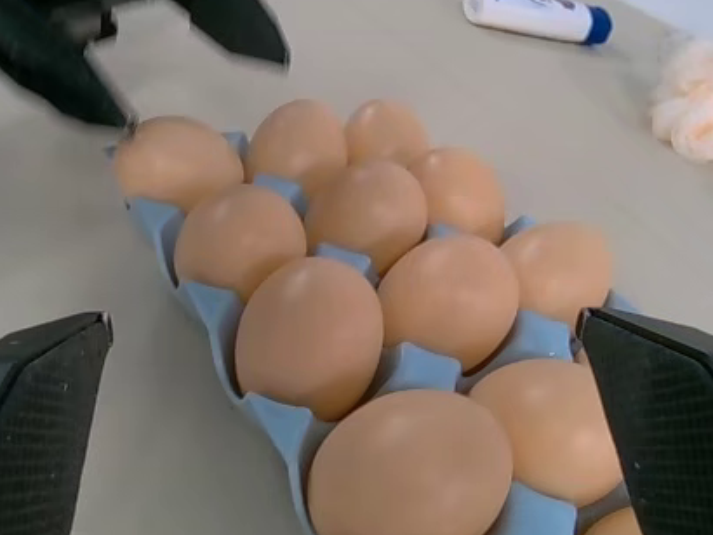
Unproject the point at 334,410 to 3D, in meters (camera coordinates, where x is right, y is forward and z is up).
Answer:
(-0.006, 0.191, -0.040)

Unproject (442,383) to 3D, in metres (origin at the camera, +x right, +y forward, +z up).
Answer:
(0.025, 0.203, -0.034)

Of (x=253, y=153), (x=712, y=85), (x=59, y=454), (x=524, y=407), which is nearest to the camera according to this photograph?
(x=59, y=454)

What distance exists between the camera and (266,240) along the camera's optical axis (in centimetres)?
21.7

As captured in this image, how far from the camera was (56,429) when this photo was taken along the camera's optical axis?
3.13 inches

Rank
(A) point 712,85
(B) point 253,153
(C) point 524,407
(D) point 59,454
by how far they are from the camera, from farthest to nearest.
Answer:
(A) point 712,85
(B) point 253,153
(C) point 524,407
(D) point 59,454

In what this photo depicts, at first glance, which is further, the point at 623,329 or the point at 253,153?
the point at 253,153

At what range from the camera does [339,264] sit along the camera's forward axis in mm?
206

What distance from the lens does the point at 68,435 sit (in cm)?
8.4

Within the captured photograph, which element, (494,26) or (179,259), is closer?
(179,259)

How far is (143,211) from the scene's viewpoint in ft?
0.786

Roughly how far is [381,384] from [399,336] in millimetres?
22

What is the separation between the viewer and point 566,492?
0.187 m

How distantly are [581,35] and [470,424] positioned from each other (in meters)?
0.549

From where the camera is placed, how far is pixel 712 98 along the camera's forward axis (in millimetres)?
484

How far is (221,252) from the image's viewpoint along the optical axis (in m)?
0.213

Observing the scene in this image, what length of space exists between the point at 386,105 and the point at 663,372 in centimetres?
23.9

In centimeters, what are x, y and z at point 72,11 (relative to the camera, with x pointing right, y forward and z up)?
(-11.2, 26.3, 10.1)

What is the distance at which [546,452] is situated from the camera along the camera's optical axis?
0.190 meters

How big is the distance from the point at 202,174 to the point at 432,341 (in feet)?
0.340

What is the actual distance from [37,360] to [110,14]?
0.252 metres

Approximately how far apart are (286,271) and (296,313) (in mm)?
17

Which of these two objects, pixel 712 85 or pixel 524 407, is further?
pixel 712 85
